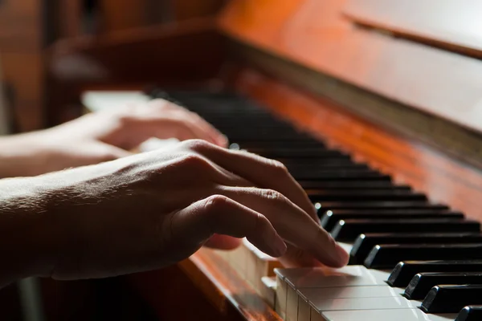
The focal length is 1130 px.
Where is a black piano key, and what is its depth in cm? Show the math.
Location: (400, 226)
Edges: (331, 231), (479, 223)
Size in the image = √((479 - 331)² + (231 - 223)²) = 148 px
Physical size ≈ 8.0 cm
Depth = focal length × physical size / size in the image = 1130 × 8.0 / 148 = 61.1 cm
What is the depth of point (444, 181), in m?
0.686
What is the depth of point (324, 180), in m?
0.706
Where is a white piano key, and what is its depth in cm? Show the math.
Location: (332, 277)
Edges: (276, 274), (386, 277)
Size in the image = √((386 - 276)² + (277 - 274)²) = 110 px
Physical size ≈ 5.3 cm
Depth = focal length × physical size / size in the image = 1130 × 5.3 / 110 = 54.4 cm
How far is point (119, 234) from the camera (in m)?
0.524
